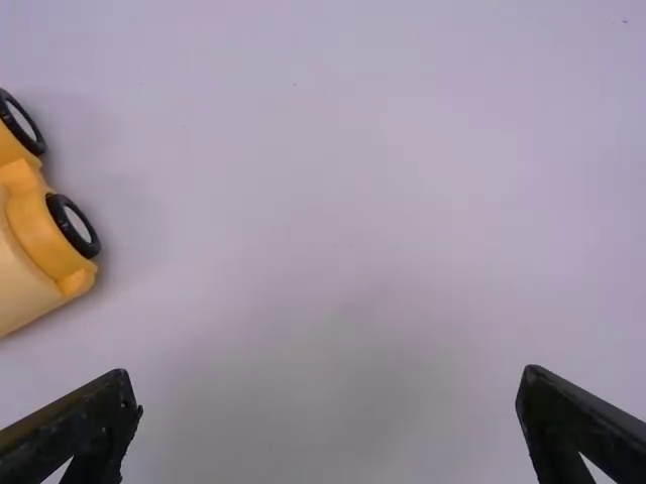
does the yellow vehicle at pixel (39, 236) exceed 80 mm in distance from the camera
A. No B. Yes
B
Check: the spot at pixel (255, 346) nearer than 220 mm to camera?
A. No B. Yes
B
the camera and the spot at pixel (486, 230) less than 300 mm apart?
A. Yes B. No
A
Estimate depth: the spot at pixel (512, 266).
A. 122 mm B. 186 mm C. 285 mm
B
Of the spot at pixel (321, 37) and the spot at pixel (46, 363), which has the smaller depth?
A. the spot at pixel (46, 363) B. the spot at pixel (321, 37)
A
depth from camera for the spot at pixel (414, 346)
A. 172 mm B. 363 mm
A
